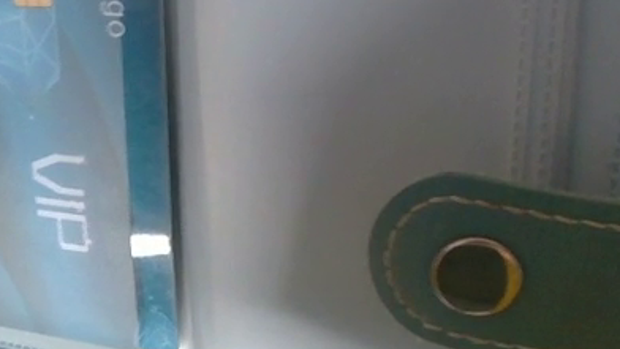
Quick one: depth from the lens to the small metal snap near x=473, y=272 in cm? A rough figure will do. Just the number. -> 7
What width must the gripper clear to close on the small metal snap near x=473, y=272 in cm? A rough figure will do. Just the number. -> 1
